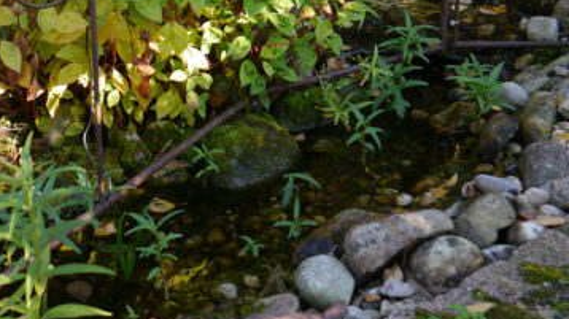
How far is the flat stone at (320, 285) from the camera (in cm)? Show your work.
Edge pixels: (293, 282), (355, 282)
Real span ≈ 19.1 cm
Span in pixels = 355 - 293 = 62 px
Focal length ≈ 870 px
Distance = focal length * real span / span in pixels = 870 * 19.1 / 62 = 268.0 cm
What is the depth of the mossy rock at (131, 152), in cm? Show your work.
Edge pixels: (116, 129), (142, 169)
Real span ≈ 18.9 cm
Span in pixels = sqrt((142 - 116)^2 + (169 - 129)^2) = 48 px
Distance = focal length * real span / span in pixels = 870 * 18.9 / 48 = 342.6 cm
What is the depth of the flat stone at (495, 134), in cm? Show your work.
Edge pixels: (514, 114), (480, 161)
Real span ≈ 22.8 cm
Span in pixels = sqrt((514 - 480)^2 + (161 - 114)^2) = 58 px
Distance = focal length * real span / span in pixels = 870 * 22.8 / 58 = 342.0 cm
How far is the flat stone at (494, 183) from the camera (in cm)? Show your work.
Edge pixels: (473, 182), (521, 187)
Real span ≈ 17.7 cm
Span in pixels = sqrt((521 - 473)^2 + (187 - 182)^2) = 48 px
Distance = focal length * real span / span in pixels = 870 * 17.7 / 48 = 320.8 cm
